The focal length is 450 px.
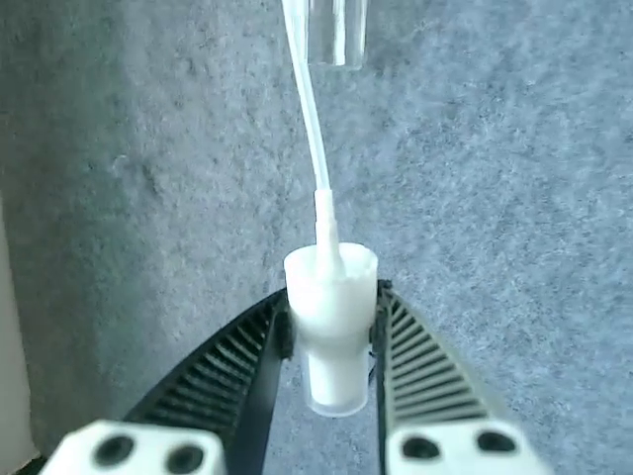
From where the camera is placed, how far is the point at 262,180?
291mm

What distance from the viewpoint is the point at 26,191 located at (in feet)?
1.335

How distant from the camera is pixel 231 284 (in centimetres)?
33.5

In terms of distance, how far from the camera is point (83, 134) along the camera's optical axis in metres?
0.349

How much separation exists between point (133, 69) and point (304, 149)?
0.138 metres

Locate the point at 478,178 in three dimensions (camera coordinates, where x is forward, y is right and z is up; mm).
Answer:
(231, 84, 31)

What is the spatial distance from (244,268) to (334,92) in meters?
0.141

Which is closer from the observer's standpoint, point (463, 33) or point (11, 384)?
point (463, 33)

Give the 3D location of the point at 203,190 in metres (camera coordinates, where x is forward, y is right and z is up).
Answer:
(0.315, -0.079, 0.034)

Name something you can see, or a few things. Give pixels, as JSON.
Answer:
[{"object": "clear bottle", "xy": [335, 30]}]

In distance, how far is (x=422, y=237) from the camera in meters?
0.255

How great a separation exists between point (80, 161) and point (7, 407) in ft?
1.160

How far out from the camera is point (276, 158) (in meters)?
0.280

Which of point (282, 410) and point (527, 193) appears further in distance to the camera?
point (282, 410)

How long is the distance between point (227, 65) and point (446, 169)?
0.145m

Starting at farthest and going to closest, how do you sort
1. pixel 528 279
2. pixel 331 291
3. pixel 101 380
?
1. pixel 101 380
2. pixel 528 279
3. pixel 331 291

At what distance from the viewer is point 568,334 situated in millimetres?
237

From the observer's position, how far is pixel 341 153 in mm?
260
